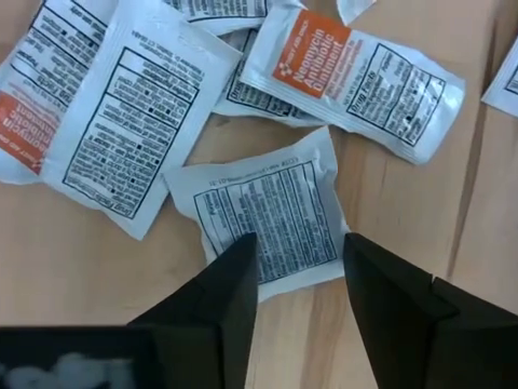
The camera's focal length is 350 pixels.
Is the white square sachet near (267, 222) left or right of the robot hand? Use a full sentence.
Horizontally, the white square sachet near (267, 222) is offset from the gripper to the left.

